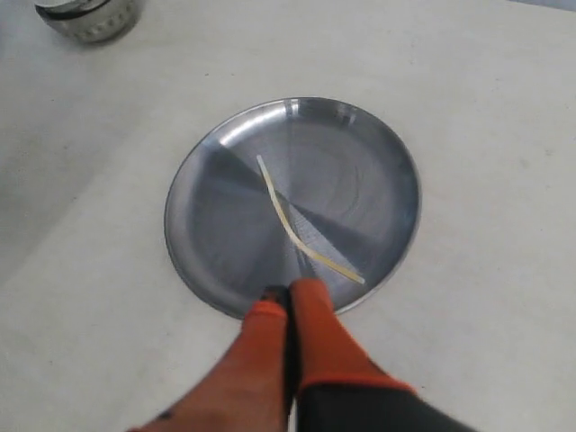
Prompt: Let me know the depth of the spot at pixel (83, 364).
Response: 16.6 in

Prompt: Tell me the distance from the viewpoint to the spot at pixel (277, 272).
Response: 16.8 in

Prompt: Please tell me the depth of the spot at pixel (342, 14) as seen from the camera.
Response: 23.4 in

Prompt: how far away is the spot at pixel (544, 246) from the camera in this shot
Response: 15.4 in

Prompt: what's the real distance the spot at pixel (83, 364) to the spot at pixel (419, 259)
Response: 12.9 in

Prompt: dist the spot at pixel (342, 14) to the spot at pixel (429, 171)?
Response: 10.6 in

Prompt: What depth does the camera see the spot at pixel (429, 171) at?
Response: 17.8 in

